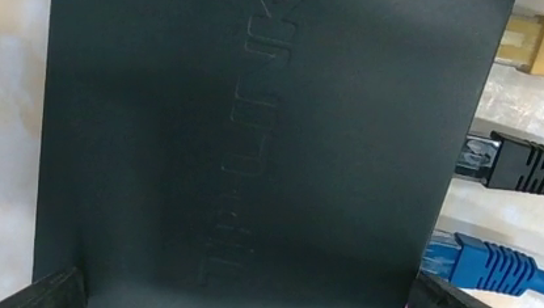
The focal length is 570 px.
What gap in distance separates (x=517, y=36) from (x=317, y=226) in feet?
0.208

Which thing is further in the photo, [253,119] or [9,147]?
[9,147]

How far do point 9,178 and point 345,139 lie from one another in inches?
3.98

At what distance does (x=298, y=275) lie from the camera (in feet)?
0.469

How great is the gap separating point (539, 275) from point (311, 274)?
0.066 meters

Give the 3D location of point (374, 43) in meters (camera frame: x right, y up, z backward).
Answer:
(0.022, 0.024, -0.130)

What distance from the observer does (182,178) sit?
13.7 centimetres

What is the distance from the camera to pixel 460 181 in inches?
6.45

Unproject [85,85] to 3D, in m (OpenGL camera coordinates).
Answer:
(-0.044, 0.016, -0.132)

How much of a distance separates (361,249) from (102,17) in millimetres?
82

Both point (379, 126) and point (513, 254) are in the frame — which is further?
point (513, 254)

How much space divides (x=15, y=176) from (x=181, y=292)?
65mm

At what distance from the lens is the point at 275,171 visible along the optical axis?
5.39 inches

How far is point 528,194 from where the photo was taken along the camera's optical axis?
16.4 cm

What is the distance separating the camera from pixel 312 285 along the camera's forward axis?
143 mm

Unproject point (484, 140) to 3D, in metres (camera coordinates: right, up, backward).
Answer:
(0.052, 0.003, -0.144)

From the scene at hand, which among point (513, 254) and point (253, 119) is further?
point (513, 254)

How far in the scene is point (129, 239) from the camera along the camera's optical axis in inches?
5.55

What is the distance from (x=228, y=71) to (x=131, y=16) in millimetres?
25

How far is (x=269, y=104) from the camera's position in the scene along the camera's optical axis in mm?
133

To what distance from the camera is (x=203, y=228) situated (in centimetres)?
14.0
